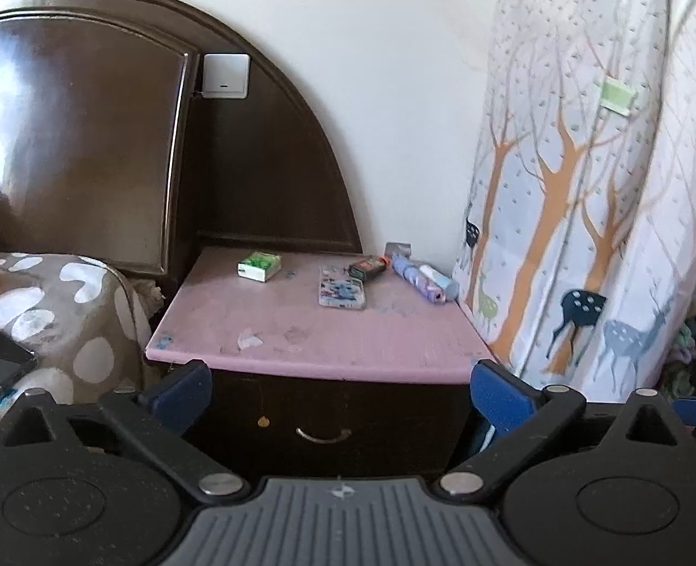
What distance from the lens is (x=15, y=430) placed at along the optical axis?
0.208 feet

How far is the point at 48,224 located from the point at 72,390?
38.0cm

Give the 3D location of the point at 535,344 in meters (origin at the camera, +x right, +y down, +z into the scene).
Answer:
(0.258, 0.087, 0.518)

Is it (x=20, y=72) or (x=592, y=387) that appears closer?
(x=592, y=387)

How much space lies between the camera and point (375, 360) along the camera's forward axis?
0.529 metres

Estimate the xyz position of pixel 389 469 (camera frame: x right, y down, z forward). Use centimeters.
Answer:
(6.8, 30.3, 61.4)

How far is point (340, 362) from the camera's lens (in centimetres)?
51.1

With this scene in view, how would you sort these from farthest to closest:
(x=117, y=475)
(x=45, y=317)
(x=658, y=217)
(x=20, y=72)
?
(x=20, y=72)
(x=45, y=317)
(x=658, y=217)
(x=117, y=475)

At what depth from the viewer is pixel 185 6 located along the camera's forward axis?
59.3cm

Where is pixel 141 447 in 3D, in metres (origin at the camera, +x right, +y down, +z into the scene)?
(-0.040, 0.032, 0.068)

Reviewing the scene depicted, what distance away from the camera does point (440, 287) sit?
706mm

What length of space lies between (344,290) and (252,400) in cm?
24.6

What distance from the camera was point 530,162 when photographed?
49.7cm

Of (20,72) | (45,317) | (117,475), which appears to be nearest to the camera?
(117,475)

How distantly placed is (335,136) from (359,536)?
78.0cm

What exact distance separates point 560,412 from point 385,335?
509 mm

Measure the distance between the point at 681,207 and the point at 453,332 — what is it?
386 mm

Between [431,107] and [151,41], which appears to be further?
[431,107]

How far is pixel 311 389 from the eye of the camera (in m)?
0.524

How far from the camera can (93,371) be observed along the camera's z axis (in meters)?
0.430

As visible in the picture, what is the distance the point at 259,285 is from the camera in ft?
2.226

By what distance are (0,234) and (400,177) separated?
2.695ft
